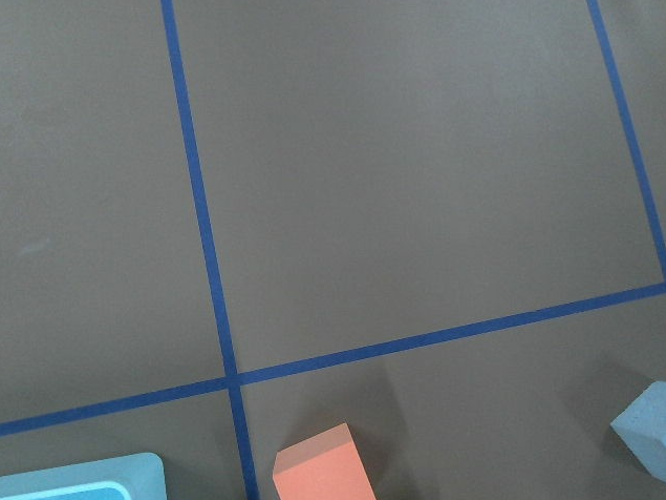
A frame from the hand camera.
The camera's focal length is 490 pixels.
The camera sees the spot at pixel (451, 150) at a depth of 44.9cm.
Relative to the camera, the spot at pixel (630, 70) sits at a depth of 47.0cm.
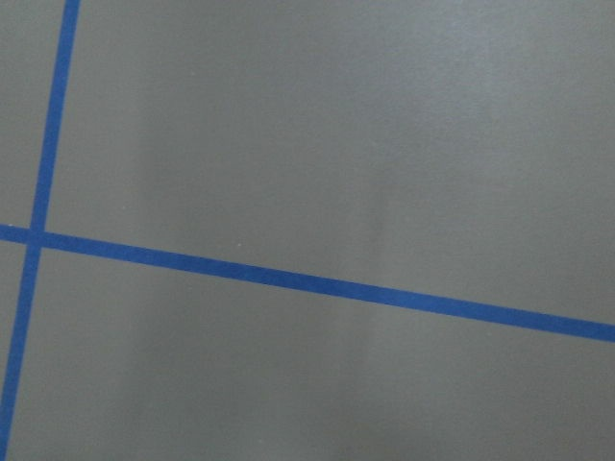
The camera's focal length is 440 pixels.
The camera sees the spot at pixel (402, 18) at a depth of 26.7cm.
Relative to the camera, the spot at pixel (231, 261) sits at a depth of 27.4cm.
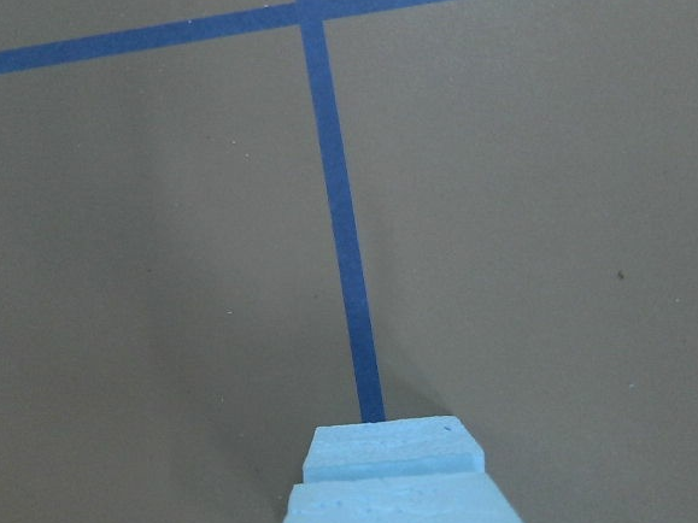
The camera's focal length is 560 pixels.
The camera sees the spot at pixel (157, 276) at a depth of 24.0cm.
Relative to the camera, the spot at pixel (256, 148) sits at a depth of 24.3cm.
